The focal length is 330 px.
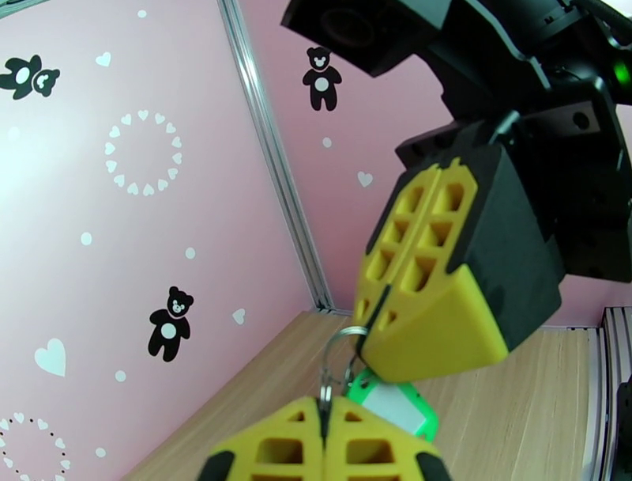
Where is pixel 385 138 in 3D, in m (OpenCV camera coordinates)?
(0.126, -0.222, 0.635)

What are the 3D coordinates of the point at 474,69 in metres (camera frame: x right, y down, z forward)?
(0.054, -0.064, 0.095)

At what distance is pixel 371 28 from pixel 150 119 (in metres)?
0.631

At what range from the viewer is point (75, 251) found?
17.51 inches

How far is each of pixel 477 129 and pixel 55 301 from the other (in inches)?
23.83

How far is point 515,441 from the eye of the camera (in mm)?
336

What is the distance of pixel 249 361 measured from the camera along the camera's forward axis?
0.728 meters

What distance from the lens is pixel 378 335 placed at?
3.40 inches

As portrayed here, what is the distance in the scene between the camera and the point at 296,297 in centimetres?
87.4

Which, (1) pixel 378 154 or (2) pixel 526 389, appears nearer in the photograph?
(2) pixel 526 389

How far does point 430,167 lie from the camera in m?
0.105

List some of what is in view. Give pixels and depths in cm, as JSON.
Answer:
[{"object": "green-tagged key", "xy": [392, 405], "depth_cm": 9.4}]

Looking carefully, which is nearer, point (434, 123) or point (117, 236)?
point (117, 236)

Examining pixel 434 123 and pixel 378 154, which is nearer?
pixel 434 123

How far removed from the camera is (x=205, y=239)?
2.187 ft

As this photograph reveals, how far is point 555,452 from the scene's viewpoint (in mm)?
284

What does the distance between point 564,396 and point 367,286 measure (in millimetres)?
487

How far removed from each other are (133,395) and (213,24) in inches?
34.19
